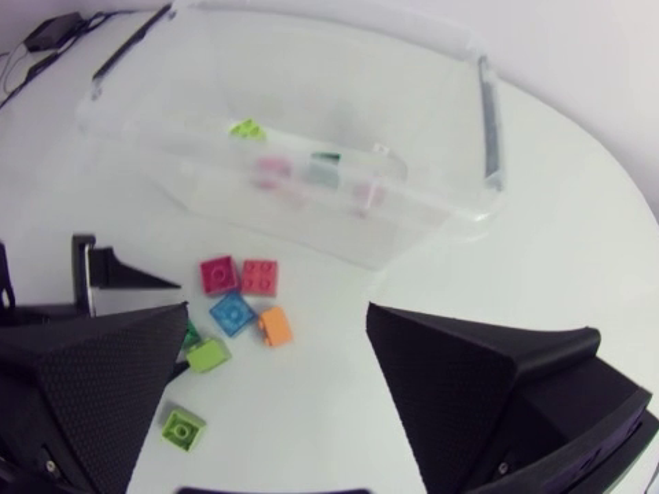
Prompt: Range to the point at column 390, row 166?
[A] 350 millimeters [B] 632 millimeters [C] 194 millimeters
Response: [A]

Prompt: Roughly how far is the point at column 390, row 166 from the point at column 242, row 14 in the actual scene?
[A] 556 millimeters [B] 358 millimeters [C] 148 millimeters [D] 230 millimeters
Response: [D]

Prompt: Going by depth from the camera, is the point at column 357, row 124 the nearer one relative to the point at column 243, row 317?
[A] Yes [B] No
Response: [B]

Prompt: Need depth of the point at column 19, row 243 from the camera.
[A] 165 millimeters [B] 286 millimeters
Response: [B]

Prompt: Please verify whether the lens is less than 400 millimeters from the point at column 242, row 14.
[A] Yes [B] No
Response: [A]

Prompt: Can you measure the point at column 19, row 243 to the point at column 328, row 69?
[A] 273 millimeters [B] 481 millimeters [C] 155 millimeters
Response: [B]

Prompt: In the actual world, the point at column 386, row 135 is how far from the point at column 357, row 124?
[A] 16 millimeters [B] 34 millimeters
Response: [B]

